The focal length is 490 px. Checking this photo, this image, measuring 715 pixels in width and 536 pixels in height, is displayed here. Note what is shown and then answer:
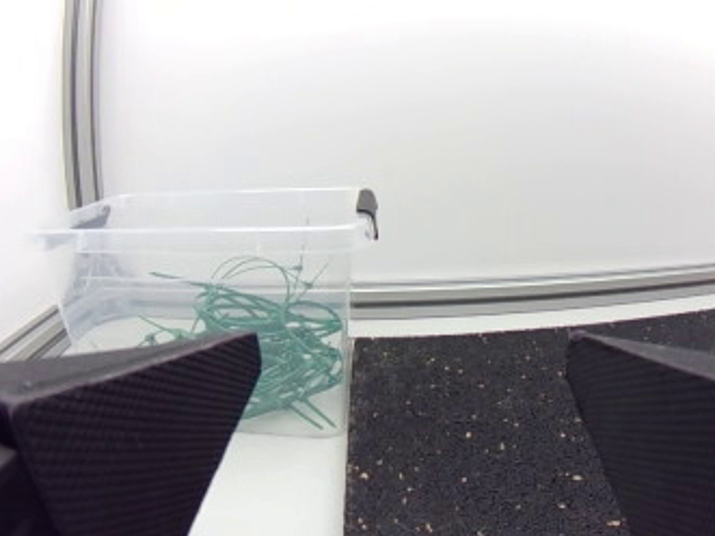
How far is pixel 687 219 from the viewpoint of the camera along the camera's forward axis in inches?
24.13

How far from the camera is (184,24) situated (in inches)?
21.78

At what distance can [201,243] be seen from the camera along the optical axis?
312mm

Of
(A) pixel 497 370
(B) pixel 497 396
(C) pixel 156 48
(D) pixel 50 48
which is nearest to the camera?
(B) pixel 497 396

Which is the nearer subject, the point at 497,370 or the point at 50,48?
the point at 497,370

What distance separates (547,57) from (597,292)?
322 mm

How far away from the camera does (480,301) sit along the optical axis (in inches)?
23.99

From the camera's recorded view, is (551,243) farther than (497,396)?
Yes

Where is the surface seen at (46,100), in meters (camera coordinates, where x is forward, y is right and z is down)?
(0.503, -0.399, -0.195)

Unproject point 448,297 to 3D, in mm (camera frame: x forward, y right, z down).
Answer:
(607, 113, 37)

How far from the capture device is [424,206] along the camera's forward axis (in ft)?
2.03

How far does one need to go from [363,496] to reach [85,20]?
2.050 ft

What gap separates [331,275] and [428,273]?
34.2 cm

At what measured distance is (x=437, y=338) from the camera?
1.713 feet

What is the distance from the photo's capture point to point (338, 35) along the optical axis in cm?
55.5

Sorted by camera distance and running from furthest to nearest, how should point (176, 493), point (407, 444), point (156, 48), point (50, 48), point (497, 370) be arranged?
1. point (156, 48)
2. point (50, 48)
3. point (497, 370)
4. point (407, 444)
5. point (176, 493)

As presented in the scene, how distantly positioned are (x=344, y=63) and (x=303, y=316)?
0.36m

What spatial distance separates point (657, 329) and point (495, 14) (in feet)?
1.43

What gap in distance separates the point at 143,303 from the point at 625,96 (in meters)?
0.62

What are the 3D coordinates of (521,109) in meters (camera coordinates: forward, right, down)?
(0.577, 0.208, -0.201)

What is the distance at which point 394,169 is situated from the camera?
0.60 metres

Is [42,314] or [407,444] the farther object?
[42,314]

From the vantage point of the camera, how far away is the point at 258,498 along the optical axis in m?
0.31
